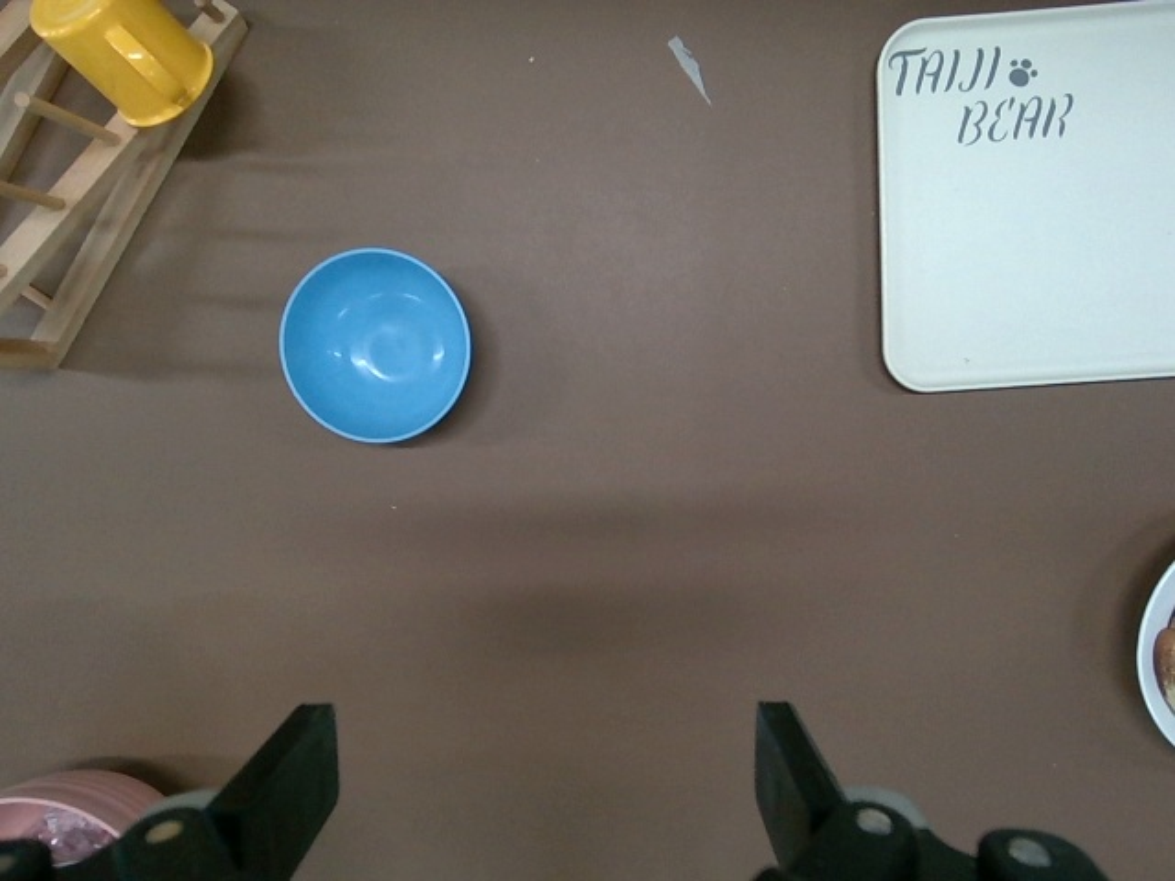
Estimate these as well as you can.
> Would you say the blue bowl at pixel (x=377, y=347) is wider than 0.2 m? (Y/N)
N
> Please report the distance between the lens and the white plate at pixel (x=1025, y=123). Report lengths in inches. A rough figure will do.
20 in
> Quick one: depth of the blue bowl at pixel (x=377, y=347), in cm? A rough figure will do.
53 cm
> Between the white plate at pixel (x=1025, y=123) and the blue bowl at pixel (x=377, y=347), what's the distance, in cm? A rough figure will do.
50 cm
